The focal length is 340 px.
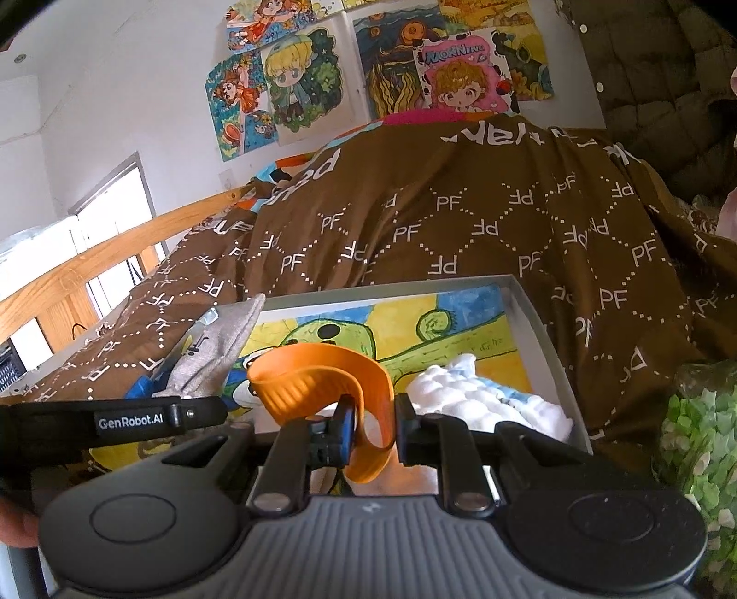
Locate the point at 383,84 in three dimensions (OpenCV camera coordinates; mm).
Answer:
(27, -654, 785)

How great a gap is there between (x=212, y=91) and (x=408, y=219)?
102.7cm

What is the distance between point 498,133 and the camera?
1.478 feet

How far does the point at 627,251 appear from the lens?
0.929ft

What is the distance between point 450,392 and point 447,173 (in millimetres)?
348

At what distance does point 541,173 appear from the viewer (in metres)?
0.361

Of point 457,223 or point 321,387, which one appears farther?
point 457,223

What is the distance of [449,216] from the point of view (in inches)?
15.87

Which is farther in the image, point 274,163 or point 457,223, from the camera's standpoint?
point 274,163

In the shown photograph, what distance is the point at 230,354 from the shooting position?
0.739 ft

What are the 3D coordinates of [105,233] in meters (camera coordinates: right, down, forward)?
(-1.479, -0.476, 1.410)

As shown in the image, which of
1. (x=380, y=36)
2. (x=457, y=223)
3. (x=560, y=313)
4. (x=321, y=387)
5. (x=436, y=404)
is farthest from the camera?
(x=380, y=36)

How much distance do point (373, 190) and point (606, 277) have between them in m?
0.315

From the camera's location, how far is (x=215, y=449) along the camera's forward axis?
0.249 feet

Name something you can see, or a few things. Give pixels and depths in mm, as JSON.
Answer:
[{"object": "grey tray", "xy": [536, 323], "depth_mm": 252}, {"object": "fluffy white cloth", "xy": [488, 398], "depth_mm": 177}, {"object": "orange cup", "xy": [322, 382], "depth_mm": 142}]

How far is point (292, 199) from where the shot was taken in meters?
0.518

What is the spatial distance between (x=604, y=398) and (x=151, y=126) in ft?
5.229

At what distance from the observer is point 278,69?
821mm
